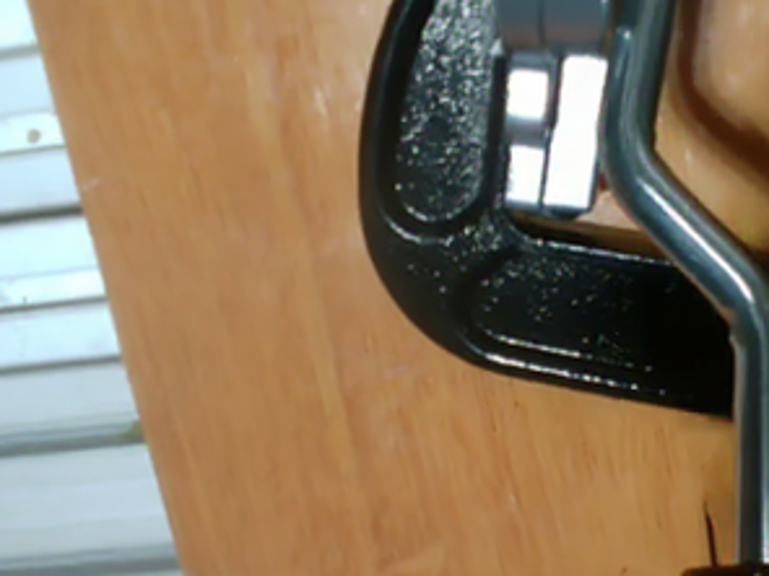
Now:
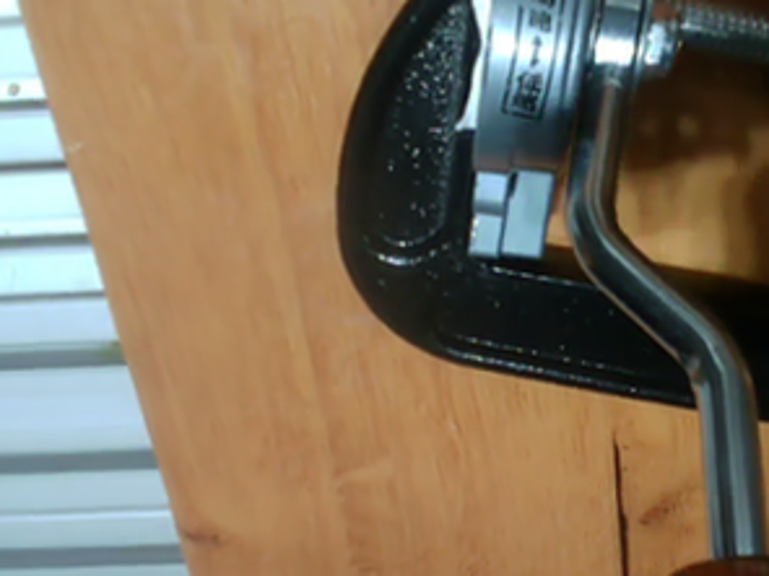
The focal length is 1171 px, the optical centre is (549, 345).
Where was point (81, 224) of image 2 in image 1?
[98, 277]
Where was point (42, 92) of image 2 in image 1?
[58, 127]
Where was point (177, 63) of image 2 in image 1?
[198, 80]
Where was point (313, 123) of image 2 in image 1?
[342, 137]
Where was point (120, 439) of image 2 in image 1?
[142, 537]
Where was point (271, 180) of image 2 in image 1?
[299, 207]
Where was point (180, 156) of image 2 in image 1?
[202, 187]
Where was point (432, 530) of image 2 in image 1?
out of view
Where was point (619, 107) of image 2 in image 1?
out of view
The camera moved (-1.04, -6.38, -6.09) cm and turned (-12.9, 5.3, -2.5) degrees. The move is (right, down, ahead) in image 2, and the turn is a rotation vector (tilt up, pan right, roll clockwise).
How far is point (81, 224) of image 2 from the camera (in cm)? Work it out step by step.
Match in image 1: (98, 277)
Lens distortion: small
With the camera's turn undone = (98, 277) rotated by (12.9, -5.3, 2.5) degrees = (-45, -29)
Disparity in y = -29 - 224 = -253 px
Pixels from centre = -29 - 345 = -374 px
Depth = (focal length * move down - pixels from centre * move ahead) / disparity = (1171 * (-6.38) - (-374) * (-6.09)) / (-253) = (-7470.98 - 2277.66) / (-253) = -9748.64 / (-253) = 38.5 cm
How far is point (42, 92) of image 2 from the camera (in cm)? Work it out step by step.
Match in image 1: (58, 127)
Lens distortion: small
With the camera's turn undone = (58, 127) rotated by (12.9, -5.3, 2.5) degrees = (-101, -208)
Disparity in y = -208 - 92 = -300 px
Pixels from centre = -208 - 345 = -553 px
Depth = (focal length * move down - pixels from centre * move ahead) / disparity = (1171 * (-6.38) - (-553) * (-6.09)) / (-300) = (-7470.98 - 3367.77) / (-300) = -10838.75 / (-300) = 36.1 cm
